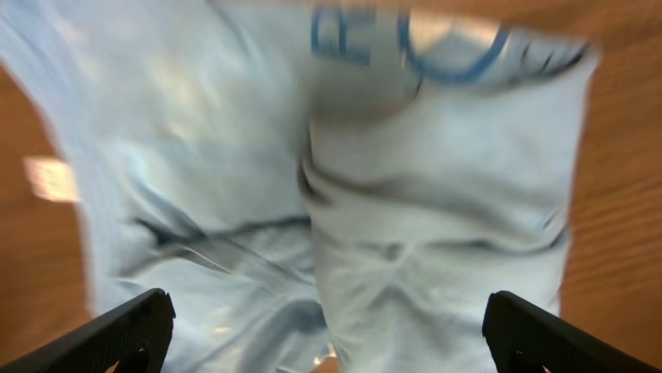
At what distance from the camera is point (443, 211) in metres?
0.171

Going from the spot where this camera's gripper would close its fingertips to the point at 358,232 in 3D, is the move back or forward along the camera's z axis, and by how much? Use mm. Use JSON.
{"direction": "forward", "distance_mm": 78}

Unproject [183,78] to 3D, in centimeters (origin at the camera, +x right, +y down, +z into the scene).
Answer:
(-7.7, -5.7, 17.9)

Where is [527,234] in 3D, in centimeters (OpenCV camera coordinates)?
(10.5, 2.6, 17.6)

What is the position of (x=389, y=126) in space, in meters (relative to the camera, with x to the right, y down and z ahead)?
(0.031, -0.030, 0.172)

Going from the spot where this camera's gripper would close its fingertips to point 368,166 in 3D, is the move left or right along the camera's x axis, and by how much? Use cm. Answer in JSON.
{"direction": "right", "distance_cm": 2.1}

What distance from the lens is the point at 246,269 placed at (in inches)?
7.93

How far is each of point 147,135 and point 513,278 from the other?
21.5 centimetres

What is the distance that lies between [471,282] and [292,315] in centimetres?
11.6

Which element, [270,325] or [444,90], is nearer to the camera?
[444,90]

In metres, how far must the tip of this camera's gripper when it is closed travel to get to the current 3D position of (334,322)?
0.103

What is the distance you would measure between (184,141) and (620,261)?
285 millimetres

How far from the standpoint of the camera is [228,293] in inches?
8.59

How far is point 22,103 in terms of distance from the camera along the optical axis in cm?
19.8

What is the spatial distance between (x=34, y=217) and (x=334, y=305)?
0.209 metres

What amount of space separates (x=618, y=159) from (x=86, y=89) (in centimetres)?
31.1

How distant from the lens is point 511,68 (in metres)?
0.184

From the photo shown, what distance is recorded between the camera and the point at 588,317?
23.6cm

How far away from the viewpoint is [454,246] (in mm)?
176

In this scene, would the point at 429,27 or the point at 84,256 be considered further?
the point at 84,256

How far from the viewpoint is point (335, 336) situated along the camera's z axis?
192 millimetres

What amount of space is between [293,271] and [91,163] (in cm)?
14.2

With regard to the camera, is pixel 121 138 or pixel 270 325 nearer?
pixel 121 138

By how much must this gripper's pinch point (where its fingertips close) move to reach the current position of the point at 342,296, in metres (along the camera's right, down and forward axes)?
(0.008, 0.026, 0.088)

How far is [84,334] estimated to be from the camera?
2.57 inches

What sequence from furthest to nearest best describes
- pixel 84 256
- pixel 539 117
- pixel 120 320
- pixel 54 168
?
pixel 84 256 > pixel 54 168 > pixel 539 117 > pixel 120 320

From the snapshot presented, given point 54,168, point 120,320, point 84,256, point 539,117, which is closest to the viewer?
point 120,320
